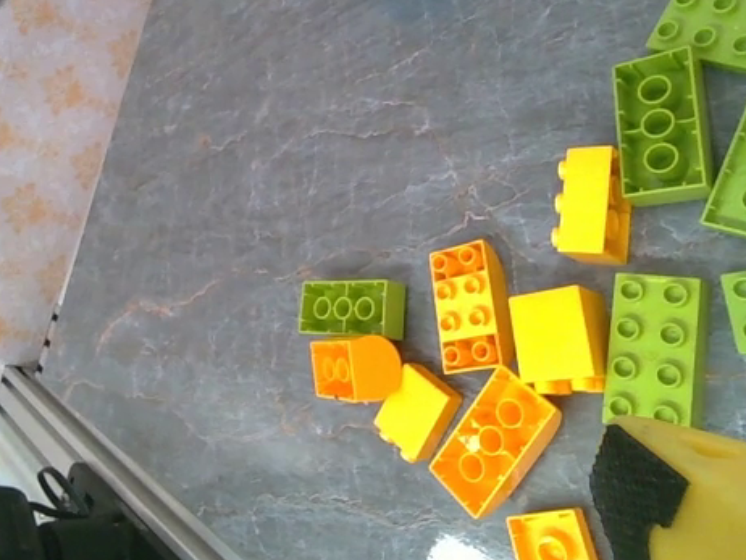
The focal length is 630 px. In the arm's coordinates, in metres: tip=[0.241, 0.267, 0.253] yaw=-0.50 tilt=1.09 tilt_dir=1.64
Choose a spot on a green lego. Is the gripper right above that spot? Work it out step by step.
Green lego: pixel (737, 31)
Where the gripper would land: (712, 454)
Error right in the image ≈ 0.051 m
Error up in the image ≈ 0.168 m
Image right, in the arm's axes = (cos(yaw), sin(yaw)) = (cos(-0.50), sin(-0.50)) = (0.878, -0.479)
Image up, in the arm's axes = (-sin(yaw), cos(yaw)) = (0.479, 0.878)
Move = error right × image right + error up × image up = 0.051 × (0.878, -0.479) + 0.168 × (0.479, 0.878) = (0.125, 0.123) m
New position = tip + move = (0.241, 0.267) + (0.125, 0.123) = (0.366, 0.390) m
Distance to move = √(0.125² + 0.123²) = 0.175 m
Lined up (within 0.02 m)? 0.175 ≥ 0.02, so no
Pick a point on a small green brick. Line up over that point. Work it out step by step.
Small green brick: pixel (349, 309)
Where the gripper would land: (712, 454)
Error right in the image ≈ -0.160 m
Error up in the image ≈ 0.081 m
Image right, in the arm's axes = (cos(yaw), sin(yaw)) = (cos(-0.50), sin(-0.50)) = (0.878, -0.479)
Image up, in the arm's axes = (-sin(yaw), cos(yaw)) = (0.479, 0.878)
Move = error right × image right + error up × image up = -0.160 × (0.878, -0.479) + 0.081 × (0.479, 0.878) = (-0.102, 0.148) m
New position = tip + move = (0.241, 0.267) + (-0.102, 0.148) = (0.139, 0.415) m
Distance to move = √((-0.102)² + 0.148²) = 0.180 m
Lined up to begin with (within 0.02 m)? 0.180 ≥ 0.02, so no
